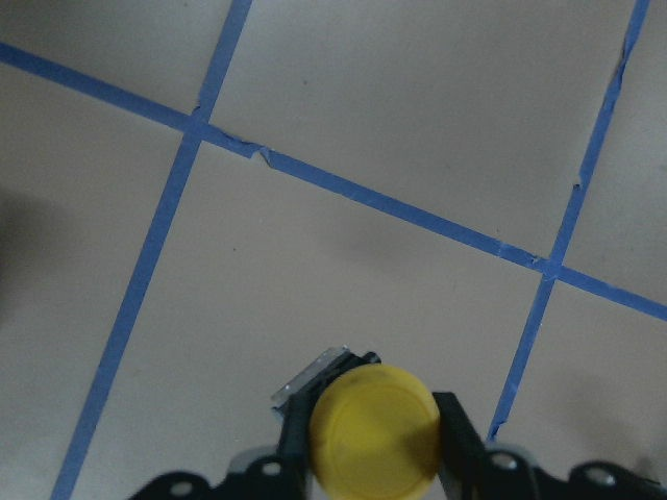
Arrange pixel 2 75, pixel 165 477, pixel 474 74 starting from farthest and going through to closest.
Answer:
1. pixel 474 74
2. pixel 2 75
3. pixel 165 477

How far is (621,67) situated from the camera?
323 mm

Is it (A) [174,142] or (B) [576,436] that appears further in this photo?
(B) [576,436]

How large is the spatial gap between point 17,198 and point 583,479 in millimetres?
284

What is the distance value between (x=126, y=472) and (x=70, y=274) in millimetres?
116

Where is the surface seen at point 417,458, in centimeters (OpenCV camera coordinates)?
(2.2, 5.7, 13.1)

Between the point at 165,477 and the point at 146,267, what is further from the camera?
the point at 146,267

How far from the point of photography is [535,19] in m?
0.310

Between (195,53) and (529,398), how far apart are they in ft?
0.976

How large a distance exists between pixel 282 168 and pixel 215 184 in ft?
0.132

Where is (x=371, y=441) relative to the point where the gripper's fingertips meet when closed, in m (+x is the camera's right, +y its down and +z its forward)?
(-0.002, -0.006, -0.029)

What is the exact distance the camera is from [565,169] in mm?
318

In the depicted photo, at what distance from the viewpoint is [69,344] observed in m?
0.266

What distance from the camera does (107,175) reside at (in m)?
0.267

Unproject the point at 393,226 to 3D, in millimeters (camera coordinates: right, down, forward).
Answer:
(35, -14, 298)

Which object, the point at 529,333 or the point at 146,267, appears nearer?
the point at 146,267

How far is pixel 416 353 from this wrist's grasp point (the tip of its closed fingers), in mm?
149

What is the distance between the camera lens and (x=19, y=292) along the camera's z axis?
26.1 centimetres

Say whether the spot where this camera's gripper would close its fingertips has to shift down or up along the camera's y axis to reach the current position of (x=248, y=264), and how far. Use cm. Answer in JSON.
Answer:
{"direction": "up", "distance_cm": 4.9}

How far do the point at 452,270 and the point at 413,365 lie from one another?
0.212 feet

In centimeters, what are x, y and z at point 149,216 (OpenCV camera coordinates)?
(-10.4, -1.9, 27.2)

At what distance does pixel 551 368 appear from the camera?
0.321m

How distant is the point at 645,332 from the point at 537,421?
0.325ft

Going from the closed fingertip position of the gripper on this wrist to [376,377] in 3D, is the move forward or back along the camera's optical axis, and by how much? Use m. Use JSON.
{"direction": "back", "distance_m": 0.024}

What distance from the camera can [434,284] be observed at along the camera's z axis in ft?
0.998

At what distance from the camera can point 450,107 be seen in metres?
0.302

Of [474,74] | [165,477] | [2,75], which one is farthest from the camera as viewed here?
[474,74]
